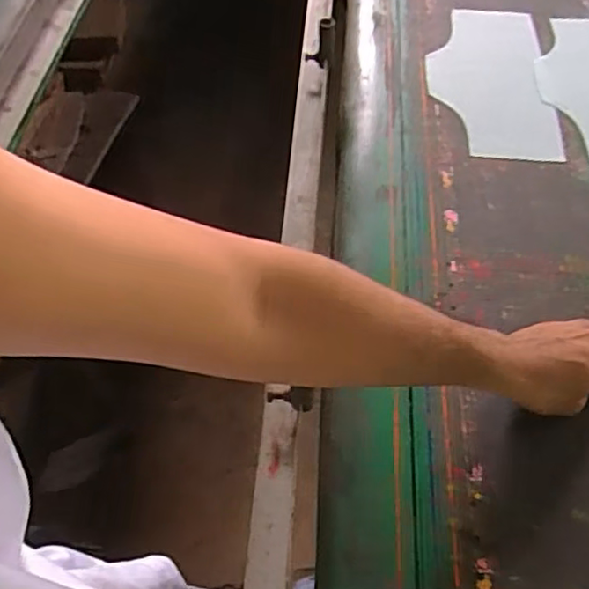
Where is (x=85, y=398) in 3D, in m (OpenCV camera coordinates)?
(-0.480, 0.245, 1.506)

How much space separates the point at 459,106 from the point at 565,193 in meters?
0.186

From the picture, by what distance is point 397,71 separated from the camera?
0.855m

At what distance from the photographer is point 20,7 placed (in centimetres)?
95.5

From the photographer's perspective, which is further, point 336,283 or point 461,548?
point 461,548

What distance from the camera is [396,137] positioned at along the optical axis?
0.781m

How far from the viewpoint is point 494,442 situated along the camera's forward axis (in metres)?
0.537

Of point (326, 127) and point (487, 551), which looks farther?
point (326, 127)

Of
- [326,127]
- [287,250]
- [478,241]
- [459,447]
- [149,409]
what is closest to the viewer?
[287,250]

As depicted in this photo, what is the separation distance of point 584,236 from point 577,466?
0.270 m

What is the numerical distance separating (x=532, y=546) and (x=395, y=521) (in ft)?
0.375

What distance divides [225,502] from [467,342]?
1.116 meters

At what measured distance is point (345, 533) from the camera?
0.504 metres

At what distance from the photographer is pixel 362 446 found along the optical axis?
54.1cm

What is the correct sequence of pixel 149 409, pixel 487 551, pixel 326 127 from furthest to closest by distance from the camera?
pixel 149 409, pixel 326 127, pixel 487 551

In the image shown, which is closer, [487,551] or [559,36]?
[487,551]

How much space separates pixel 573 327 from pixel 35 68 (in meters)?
0.766

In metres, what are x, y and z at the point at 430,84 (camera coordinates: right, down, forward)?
(0.184, -0.278, 0.818)

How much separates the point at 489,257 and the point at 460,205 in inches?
3.13

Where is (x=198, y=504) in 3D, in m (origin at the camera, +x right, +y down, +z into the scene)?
(-0.216, 0.485, 1.446)

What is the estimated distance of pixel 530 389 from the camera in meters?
0.491

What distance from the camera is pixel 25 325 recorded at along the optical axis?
27.8cm

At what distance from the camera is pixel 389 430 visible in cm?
54.4
